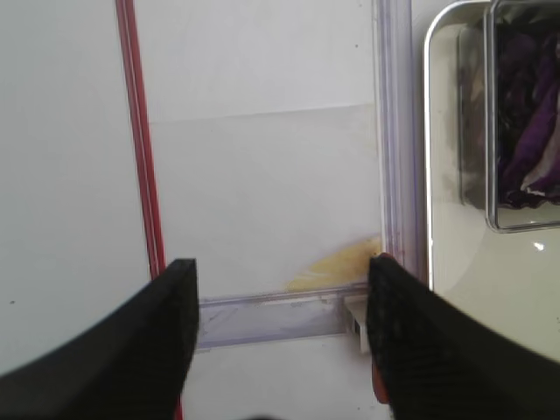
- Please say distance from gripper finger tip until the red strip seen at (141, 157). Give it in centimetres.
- 19.6 cm.
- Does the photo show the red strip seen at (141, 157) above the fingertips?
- Yes.
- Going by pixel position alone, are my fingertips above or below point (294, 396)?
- Above.
